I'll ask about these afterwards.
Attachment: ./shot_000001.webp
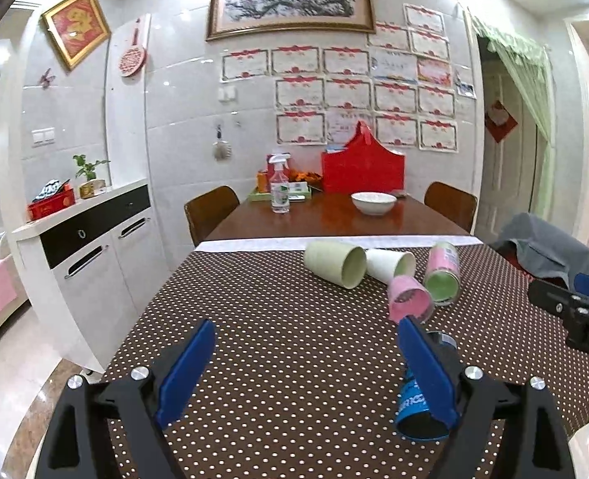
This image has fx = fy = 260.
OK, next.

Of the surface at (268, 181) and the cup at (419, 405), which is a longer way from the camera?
the surface at (268, 181)
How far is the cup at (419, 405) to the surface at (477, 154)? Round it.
~171 centimetres
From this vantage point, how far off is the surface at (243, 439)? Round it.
~20 centimetres
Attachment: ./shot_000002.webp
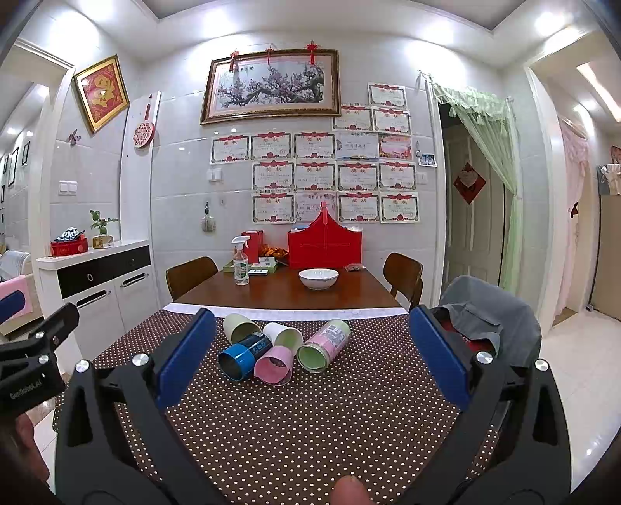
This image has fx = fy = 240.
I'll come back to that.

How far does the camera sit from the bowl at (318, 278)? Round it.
~105 centimetres
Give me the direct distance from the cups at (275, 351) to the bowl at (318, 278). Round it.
~63 centimetres
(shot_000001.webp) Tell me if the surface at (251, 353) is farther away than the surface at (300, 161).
no
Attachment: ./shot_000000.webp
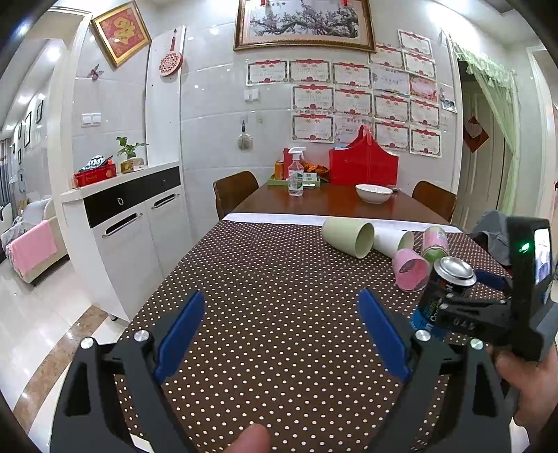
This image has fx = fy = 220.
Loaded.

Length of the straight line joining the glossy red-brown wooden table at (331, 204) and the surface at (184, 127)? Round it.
~129 centimetres
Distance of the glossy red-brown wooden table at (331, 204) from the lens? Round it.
~83 centimetres
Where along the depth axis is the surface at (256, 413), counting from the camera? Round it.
~16 centimetres
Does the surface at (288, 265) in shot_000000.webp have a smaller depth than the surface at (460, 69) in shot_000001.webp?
yes
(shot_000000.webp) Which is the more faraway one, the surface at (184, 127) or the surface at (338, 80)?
the surface at (184, 127)
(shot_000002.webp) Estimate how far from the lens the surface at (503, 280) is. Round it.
~166 centimetres
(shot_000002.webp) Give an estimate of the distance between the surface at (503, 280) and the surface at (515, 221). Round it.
~56 centimetres
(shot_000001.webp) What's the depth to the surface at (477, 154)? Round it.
~129 centimetres
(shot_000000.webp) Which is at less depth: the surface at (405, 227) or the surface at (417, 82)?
the surface at (405, 227)
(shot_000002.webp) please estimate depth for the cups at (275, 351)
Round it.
~43 centimetres
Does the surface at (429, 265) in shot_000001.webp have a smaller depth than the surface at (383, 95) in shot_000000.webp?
yes
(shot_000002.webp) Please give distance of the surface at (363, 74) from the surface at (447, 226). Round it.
~183 centimetres
